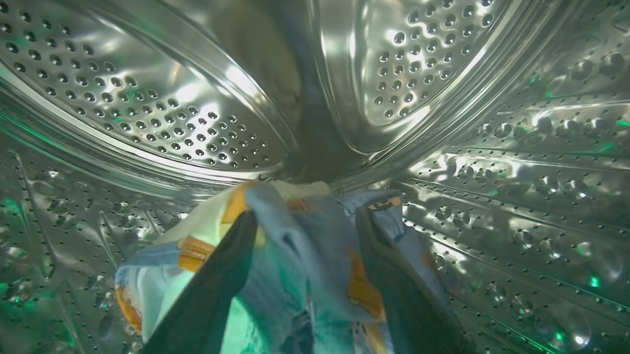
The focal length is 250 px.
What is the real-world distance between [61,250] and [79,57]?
0.545ft

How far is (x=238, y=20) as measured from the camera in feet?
0.620

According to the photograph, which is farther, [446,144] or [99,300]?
[446,144]

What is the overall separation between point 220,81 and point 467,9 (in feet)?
0.708

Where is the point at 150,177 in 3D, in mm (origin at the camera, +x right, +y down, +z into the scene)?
(-191, 1, 282)

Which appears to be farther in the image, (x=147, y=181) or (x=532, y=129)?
(x=147, y=181)

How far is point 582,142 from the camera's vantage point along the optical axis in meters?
0.160

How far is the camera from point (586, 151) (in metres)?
0.157

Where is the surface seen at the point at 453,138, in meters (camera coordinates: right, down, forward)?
(0.141, -0.040, 0.251)

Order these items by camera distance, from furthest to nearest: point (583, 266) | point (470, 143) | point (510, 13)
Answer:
point (470, 143)
point (510, 13)
point (583, 266)

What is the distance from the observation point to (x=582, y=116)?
161mm

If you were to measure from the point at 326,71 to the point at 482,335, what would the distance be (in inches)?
9.31

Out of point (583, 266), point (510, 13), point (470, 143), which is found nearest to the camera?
point (583, 266)

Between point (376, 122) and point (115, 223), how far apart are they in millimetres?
283

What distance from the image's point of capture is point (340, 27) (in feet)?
0.626

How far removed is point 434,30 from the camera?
19.9 centimetres

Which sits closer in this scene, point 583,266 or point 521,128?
point 583,266

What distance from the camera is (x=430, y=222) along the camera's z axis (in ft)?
0.791

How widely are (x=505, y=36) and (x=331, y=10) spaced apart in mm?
148

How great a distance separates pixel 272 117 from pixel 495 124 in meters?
0.209

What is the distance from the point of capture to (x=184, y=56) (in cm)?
20.6

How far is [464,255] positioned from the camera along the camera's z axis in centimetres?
20.6

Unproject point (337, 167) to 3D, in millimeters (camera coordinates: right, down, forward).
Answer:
(27, -11, 306)
